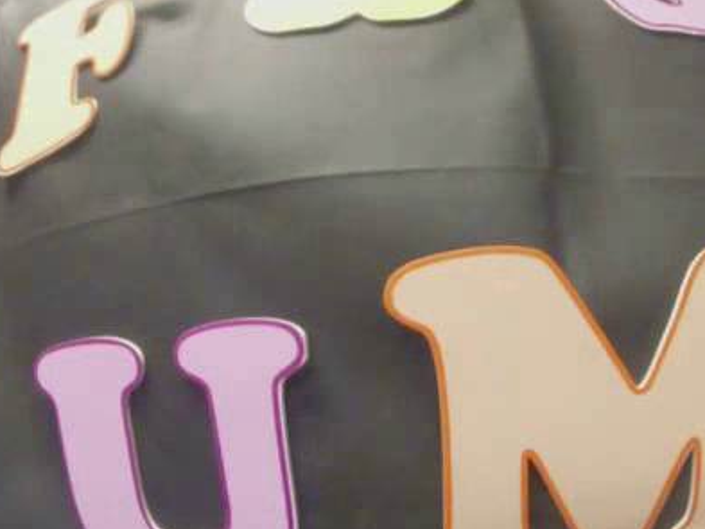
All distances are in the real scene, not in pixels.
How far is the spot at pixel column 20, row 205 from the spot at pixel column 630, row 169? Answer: 60.0 centimeters
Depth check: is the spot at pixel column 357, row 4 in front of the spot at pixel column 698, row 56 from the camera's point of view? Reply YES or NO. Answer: NO
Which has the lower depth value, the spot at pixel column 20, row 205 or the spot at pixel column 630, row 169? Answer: the spot at pixel column 630, row 169
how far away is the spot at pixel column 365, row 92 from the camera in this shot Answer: 49.9 centimeters
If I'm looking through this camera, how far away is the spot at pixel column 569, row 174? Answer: 42.9 centimeters
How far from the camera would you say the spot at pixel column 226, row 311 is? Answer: 46.2 centimeters
